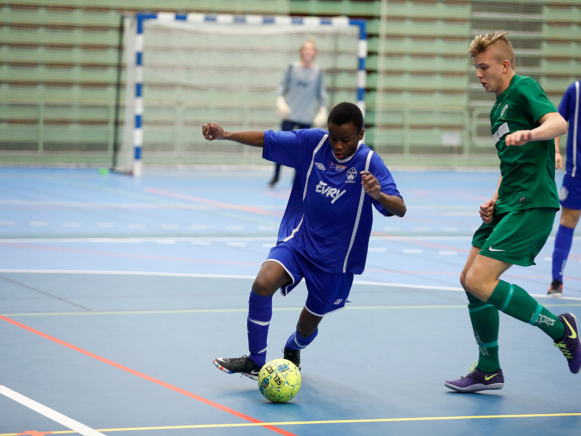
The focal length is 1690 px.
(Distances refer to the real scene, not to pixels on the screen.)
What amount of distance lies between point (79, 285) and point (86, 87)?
74.4 ft

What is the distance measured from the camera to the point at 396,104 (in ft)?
129

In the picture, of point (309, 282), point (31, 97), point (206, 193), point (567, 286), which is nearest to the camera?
point (309, 282)

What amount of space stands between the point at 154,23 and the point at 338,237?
2453cm

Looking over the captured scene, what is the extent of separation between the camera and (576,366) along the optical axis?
861 centimetres

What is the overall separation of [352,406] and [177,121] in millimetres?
27517

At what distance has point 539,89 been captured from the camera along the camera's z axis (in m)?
8.48

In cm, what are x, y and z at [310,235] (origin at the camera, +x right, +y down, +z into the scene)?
(10, 9, 877)

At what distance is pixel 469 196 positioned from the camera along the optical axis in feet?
93.9

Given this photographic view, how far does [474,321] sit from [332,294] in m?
0.76

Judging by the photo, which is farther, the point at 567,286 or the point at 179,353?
the point at 567,286

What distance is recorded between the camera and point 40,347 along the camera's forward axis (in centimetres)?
956

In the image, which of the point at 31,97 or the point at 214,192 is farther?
the point at 31,97

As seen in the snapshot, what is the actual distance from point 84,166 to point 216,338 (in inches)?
998

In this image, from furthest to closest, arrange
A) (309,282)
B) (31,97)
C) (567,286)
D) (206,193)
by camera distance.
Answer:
(31,97) → (206,193) → (567,286) → (309,282)

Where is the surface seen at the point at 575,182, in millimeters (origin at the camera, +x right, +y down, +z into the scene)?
(2318, -285, 13702)

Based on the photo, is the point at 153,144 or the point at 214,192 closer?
the point at 214,192

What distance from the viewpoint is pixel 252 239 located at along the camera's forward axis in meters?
18.6

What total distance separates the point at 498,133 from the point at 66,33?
27.1 m

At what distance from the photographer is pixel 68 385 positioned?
8.21m

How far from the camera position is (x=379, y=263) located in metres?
16.3

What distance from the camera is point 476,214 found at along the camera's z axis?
2379 centimetres

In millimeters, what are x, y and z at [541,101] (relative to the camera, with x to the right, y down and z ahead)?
(1230, -569, 8257)
